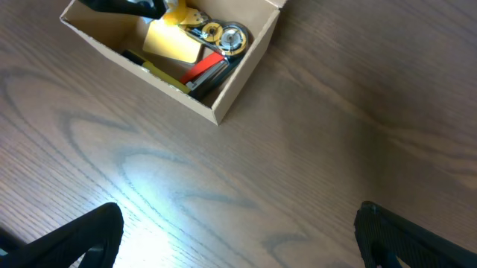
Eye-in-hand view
Input: Which vertical edge of the picture, left or right, is nearest to the box seen at <113, 32>?
Output: Left.
Input: A person stands in front of the camera, facing it. Which of their hands, left or right, is nearer to the box seen at <113, 32>?
Output: Right.
